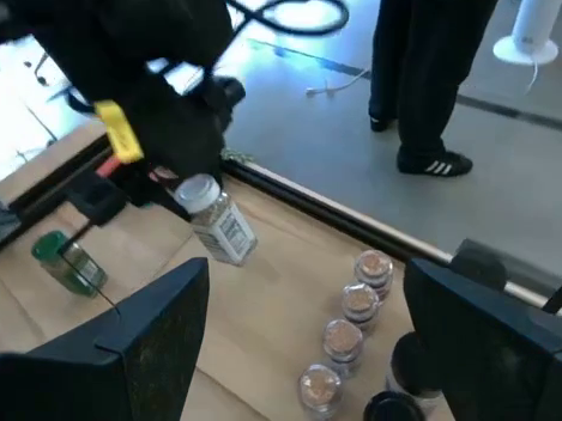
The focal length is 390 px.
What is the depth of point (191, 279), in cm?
8.9
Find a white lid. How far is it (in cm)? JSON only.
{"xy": [197, 194], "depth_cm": 37.6}
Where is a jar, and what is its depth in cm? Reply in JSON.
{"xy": [221, 225], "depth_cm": 39.8}
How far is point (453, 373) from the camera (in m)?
0.08
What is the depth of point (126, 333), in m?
0.06
